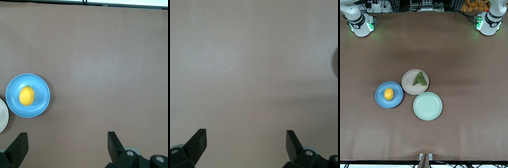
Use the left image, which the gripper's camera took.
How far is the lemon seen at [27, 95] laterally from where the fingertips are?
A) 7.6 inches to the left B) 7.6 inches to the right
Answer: A
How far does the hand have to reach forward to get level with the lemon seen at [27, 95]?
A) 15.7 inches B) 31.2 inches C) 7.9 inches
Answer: A
